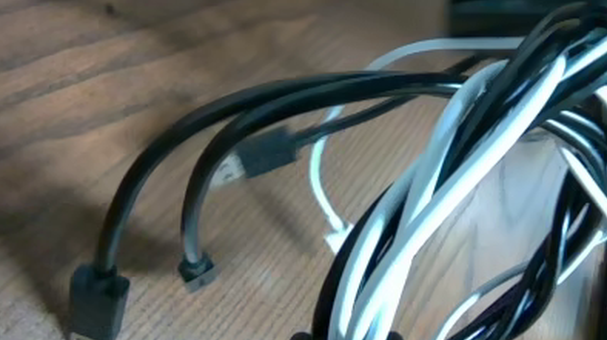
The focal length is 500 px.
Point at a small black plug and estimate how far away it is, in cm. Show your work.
Location: (100, 290)
Edge pixels: (69, 305), (122, 315)
Span in pixels = sqrt((122 - 69)**2 + (315 - 305)**2) = 54 px
Real span ~ 1.6 cm
Distance = focal length * real span / span in pixels = 500 * 1.6 / 54 = 14.8 cm
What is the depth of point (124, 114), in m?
0.190
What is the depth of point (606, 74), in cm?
10.4
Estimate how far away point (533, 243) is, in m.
0.427
